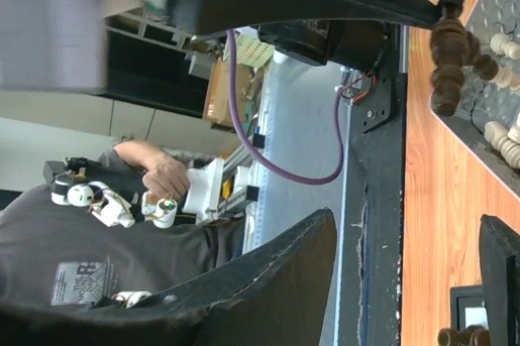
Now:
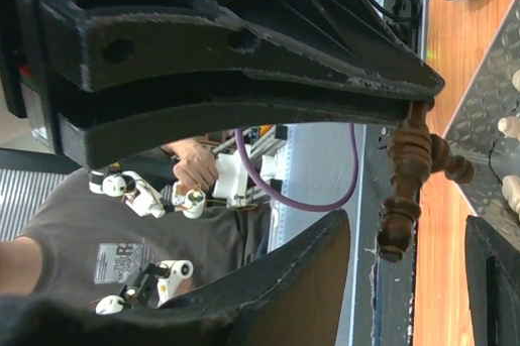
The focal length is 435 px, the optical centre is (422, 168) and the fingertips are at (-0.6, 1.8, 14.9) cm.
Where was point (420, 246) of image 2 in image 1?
[407, 210]
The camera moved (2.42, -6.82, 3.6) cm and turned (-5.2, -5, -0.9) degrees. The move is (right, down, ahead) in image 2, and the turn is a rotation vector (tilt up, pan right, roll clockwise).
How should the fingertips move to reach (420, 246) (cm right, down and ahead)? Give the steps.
Same point in image 1: (407, 210)
Lens distortion: small
With the camera's turn undone = (407, 210) rotated by (5.2, 5, 0.9) degrees = (445, 170)
Shift in y = 170 - 246 = -76 px
Pixels from centre = 170 - 168 = 2 px
Depth = (focal length × move down - pixels from centre × move ahead) / shift = (435 × (-6.82) - 2 × 3.6) / (-76) = (-2966.7 - 7.2) / (-76) = -2973.9 / (-76) = 39.1 cm
Right of the camera = (x - centre x) × depth / focal length = (420 - 422) × 39.1 / 435 = -0.2 cm
Down from the camera = (y - centre y) × depth / focal length = (246 - 168) × 39.1 / 435 = 7.0 cm
From the fingertips = (right, down, depth) - fingertips = (-0.2, 7.0, 39.1) - (-0.6, 1.8, 14.9) = (0.4, 5.2, 24.2) cm
Would the fingertips close on that exact spot? no
